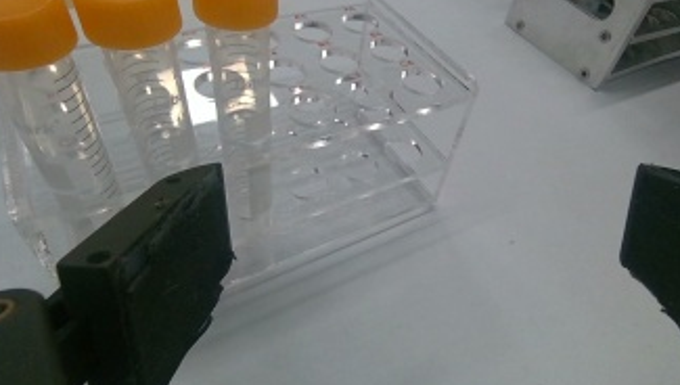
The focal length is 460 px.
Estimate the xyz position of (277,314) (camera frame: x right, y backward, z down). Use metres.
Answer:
(-0.024, -0.183, 0.048)

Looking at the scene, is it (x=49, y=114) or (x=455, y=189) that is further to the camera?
(x=455, y=189)

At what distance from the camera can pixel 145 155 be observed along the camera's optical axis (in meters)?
0.133

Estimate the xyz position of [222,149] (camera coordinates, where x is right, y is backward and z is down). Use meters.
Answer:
(-0.036, -0.146, -0.014)

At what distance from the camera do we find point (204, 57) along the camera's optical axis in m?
0.174

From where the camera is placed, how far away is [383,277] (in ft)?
0.650

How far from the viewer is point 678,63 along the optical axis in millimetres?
354

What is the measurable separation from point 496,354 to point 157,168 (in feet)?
0.465

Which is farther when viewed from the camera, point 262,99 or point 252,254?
point 252,254

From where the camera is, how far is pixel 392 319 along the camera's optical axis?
0.185 metres

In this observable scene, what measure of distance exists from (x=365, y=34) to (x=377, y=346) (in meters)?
0.130

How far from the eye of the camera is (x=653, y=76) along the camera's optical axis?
337mm

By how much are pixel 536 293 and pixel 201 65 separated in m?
0.169

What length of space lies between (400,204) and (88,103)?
144mm

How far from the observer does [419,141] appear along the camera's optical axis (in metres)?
0.190

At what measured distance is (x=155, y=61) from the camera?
11.0 centimetres

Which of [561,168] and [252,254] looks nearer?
[252,254]

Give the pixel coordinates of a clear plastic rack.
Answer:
(375, 137)
